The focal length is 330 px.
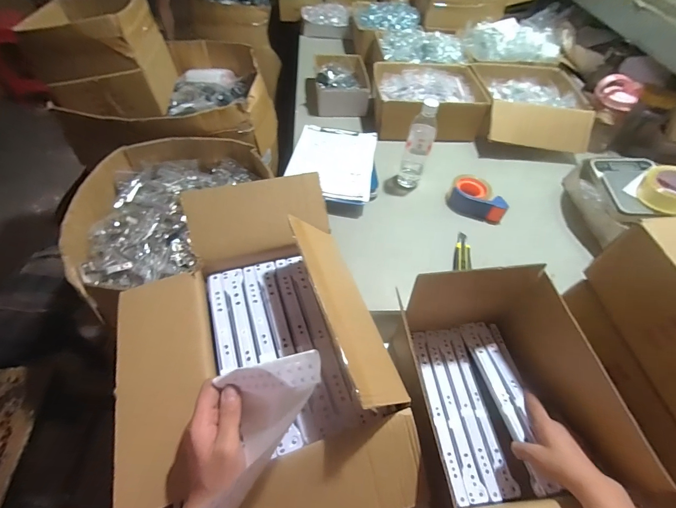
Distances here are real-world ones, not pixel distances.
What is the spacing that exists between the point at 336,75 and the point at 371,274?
0.778 metres

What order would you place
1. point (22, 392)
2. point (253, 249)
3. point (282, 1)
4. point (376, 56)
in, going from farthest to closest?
point (282, 1)
point (376, 56)
point (22, 392)
point (253, 249)

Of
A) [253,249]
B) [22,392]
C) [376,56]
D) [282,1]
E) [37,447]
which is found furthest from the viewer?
[282,1]

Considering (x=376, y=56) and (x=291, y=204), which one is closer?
(x=291, y=204)

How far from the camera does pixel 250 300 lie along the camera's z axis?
0.542m

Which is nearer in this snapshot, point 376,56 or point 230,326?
point 230,326

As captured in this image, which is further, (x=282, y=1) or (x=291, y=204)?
(x=282, y=1)

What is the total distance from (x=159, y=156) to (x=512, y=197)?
37.42 inches

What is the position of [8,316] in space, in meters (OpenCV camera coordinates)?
(-0.902, 0.171, 0.889)

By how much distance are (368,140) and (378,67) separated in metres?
0.325

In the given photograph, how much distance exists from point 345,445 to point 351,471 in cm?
3.3

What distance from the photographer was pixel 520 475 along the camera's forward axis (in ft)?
1.806

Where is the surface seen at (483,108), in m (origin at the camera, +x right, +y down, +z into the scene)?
(0.442, -0.441, 0.987)

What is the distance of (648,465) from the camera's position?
0.406 m

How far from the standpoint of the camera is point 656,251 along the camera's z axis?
0.424 meters

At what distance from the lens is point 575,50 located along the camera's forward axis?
124.4 centimetres

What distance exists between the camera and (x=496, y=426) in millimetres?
600

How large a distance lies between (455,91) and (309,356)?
3.318 ft

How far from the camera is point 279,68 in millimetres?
1758

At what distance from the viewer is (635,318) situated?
44.9cm

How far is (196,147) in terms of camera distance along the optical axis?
0.862m

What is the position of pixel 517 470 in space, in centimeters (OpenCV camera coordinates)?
(30.7, 37.1, 55.6)

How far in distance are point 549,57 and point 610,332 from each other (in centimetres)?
113.6
